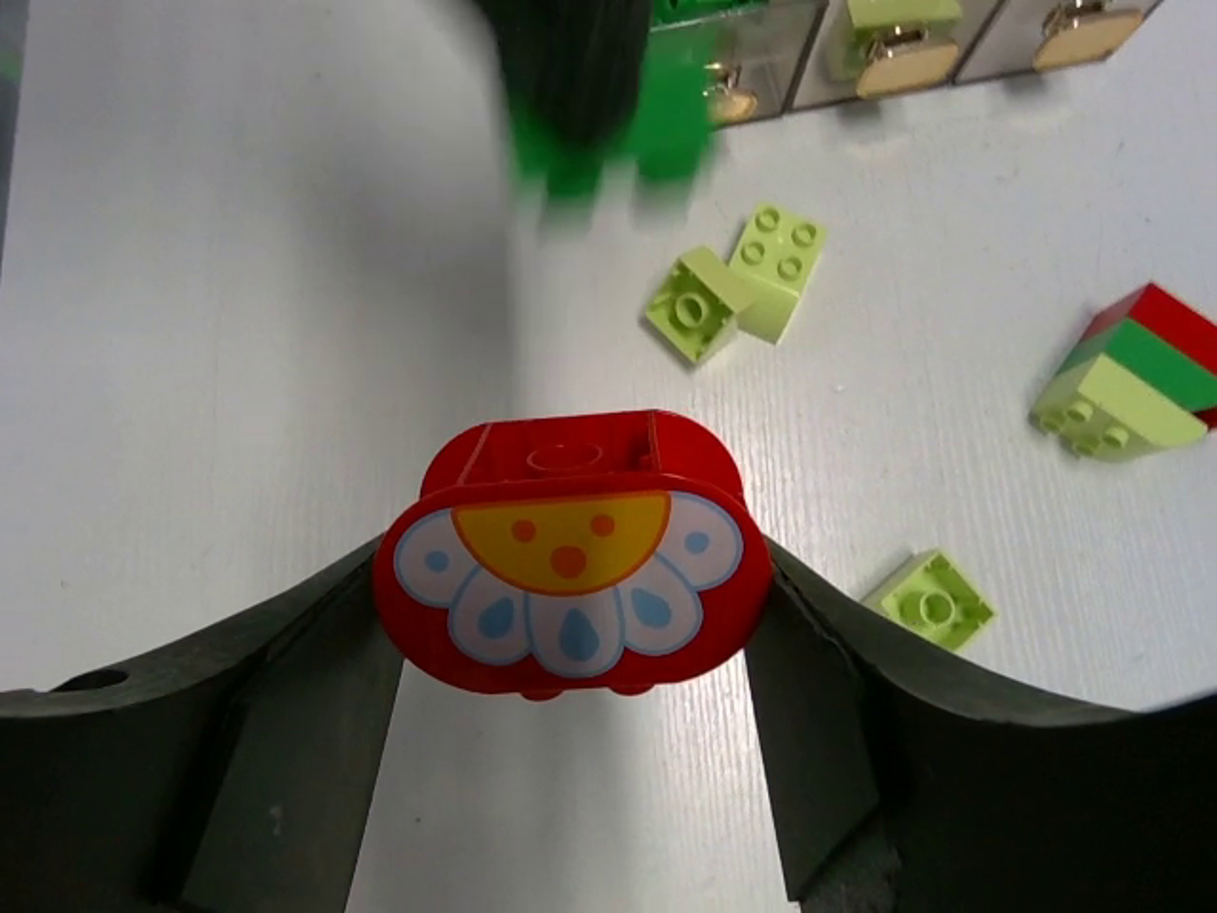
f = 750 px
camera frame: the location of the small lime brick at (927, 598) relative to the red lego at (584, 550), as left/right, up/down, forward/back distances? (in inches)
4.8 inches right, 1.4 inches down and 6.4 inches forward
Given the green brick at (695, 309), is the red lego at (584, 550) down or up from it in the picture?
down
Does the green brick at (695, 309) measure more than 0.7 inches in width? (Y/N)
Y
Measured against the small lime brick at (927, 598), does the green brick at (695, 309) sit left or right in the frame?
left
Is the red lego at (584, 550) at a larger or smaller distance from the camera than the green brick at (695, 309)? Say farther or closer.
closer
